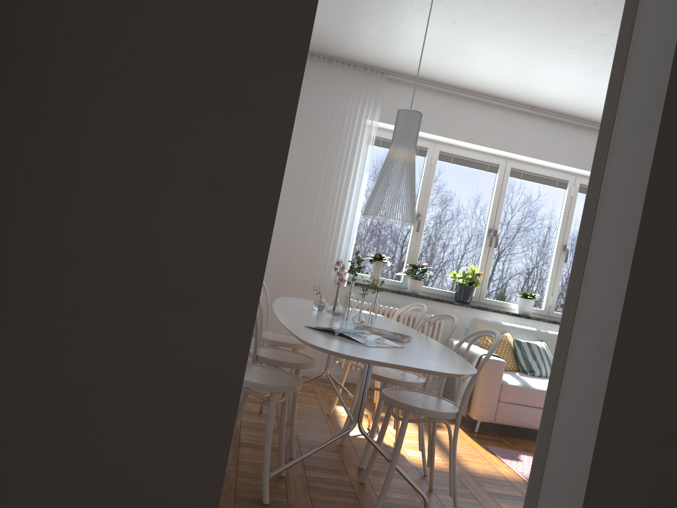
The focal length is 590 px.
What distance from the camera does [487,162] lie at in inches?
231

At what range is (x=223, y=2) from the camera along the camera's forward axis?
662mm

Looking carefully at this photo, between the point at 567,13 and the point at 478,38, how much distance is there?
76 centimetres

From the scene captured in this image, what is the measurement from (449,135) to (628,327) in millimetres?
5036

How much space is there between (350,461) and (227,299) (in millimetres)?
2885

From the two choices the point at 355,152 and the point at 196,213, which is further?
the point at 355,152

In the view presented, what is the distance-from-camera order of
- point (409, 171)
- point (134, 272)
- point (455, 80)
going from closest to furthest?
point (134, 272), point (409, 171), point (455, 80)

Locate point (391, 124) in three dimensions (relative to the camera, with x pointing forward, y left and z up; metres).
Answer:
(5.48, -0.50, 1.31)

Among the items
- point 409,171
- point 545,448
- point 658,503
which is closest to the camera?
point 658,503

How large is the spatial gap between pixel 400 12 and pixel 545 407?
3.83 m

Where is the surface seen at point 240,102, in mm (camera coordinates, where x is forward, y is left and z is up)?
(669, 112, 184)

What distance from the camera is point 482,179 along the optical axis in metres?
5.89

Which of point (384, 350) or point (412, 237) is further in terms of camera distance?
point (412, 237)

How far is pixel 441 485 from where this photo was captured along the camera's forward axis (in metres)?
3.24

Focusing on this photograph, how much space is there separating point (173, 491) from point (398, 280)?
520cm

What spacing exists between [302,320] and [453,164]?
11.1 ft

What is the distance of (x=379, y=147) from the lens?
18.8ft

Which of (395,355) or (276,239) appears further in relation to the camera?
(276,239)

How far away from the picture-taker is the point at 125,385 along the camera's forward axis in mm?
663

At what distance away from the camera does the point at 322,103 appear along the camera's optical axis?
532 centimetres

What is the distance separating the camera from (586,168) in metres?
5.77

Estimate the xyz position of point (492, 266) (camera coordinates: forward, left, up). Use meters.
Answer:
(5.94, -1.56, -0.02)

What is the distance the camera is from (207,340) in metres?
0.67
